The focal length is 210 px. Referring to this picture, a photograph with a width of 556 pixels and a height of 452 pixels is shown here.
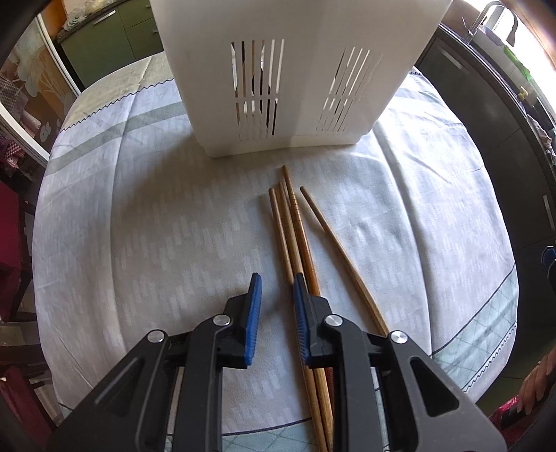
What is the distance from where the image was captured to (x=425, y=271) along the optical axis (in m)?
0.141

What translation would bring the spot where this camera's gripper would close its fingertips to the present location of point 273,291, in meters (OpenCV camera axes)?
(-0.002, 0.005, 0.000)

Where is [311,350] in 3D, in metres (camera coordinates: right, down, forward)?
(0.013, 0.044, 0.067)

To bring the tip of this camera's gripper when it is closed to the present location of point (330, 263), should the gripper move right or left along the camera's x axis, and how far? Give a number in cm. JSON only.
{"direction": "right", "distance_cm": 3.6}

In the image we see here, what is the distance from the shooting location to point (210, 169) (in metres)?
0.150

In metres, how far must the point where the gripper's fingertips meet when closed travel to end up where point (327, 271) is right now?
0.035

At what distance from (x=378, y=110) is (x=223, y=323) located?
157 millimetres

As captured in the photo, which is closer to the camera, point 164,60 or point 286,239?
point 286,239

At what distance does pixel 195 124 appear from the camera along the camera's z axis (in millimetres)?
112

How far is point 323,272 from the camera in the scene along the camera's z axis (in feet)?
0.446

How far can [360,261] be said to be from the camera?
0.140m

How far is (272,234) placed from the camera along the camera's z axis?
0.461 ft

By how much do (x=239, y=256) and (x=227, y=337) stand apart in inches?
2.58

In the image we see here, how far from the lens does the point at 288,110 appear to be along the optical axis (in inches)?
4.52

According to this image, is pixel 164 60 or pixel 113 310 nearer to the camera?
pixel 113 310

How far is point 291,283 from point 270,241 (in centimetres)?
3.1

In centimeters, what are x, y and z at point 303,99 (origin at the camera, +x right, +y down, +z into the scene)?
(1.5, -7.4, 10.7)

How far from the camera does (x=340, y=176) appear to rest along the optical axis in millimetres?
157

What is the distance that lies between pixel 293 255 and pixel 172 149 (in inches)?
5.05

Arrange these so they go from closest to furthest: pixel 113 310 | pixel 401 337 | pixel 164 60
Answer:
pixel 401 337, pixel 113 310, pixel 164 60

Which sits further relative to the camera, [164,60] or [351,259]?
[164,60]

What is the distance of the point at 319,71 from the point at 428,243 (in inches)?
6.05

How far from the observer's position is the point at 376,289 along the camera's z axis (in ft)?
0.443

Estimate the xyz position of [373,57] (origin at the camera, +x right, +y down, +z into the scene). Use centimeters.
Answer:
(5.0, -8.8, 7.6)

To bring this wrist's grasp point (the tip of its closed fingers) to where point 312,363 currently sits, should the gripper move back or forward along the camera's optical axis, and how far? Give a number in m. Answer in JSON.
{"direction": "back", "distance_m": 0.065}

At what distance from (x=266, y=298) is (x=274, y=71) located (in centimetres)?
12.8

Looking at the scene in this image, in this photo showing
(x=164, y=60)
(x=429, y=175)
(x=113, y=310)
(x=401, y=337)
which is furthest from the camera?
(x=164, y=60)
